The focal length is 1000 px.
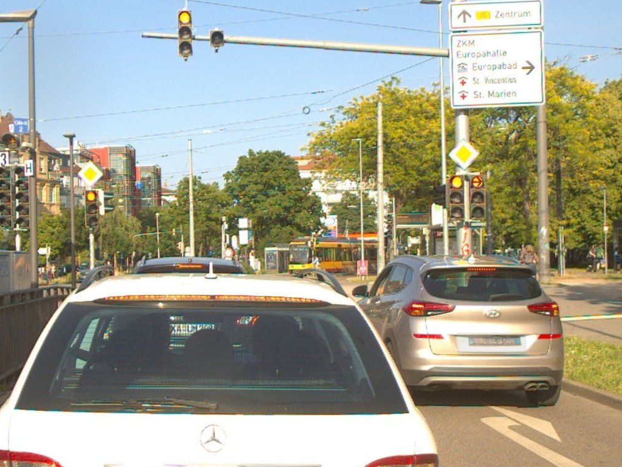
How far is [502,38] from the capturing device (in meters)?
19.5

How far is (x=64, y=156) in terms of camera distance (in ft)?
73.7

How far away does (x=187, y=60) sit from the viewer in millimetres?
19016

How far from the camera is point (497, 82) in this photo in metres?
19.5

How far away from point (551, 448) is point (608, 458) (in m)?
0.54

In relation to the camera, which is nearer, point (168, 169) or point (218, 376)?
point (218, 376)

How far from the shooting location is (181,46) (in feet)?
61.9

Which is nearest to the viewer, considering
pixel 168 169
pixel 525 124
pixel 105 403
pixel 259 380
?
pixel 105 403

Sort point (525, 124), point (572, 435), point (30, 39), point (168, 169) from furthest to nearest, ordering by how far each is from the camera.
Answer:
point (168, 169) → point (525, 124) → point (30, 39) → point (572, 435)

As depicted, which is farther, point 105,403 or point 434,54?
point 434,54

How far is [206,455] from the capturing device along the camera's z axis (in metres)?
3.24

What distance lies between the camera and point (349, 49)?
768 inches

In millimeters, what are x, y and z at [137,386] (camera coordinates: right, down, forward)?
(-584, 490, 3320)

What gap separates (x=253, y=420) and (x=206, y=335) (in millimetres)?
356

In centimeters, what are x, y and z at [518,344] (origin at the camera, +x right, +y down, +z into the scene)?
(218, 112, 1077)

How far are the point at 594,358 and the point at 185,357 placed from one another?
1249 centimetres

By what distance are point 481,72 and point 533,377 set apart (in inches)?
390

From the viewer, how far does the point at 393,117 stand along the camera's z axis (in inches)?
2748

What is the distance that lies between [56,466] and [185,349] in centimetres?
58

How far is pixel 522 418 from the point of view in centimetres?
1031

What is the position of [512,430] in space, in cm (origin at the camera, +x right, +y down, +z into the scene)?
(192, 179, 973)

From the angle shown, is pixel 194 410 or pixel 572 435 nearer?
pixel 194 410

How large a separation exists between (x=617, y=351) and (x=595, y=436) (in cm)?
569
